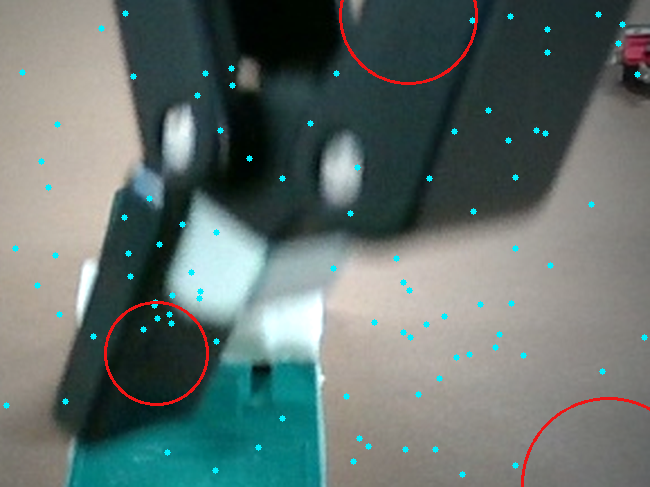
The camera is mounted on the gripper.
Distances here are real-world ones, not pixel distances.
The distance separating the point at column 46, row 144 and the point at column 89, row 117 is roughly 2.2 centimeters.
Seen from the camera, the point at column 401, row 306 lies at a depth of 23.1 centimeters.
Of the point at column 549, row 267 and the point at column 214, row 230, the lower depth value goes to the point at column 214, row 230.
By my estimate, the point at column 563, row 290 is 24.2 centimeters from the camera.
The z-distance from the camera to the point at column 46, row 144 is 28.7 centimeters.
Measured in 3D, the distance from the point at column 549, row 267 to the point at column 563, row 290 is 1.0 centimeters.
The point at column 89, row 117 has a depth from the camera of 30.4 centimeters.
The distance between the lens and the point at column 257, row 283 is 11.7 centimeters.
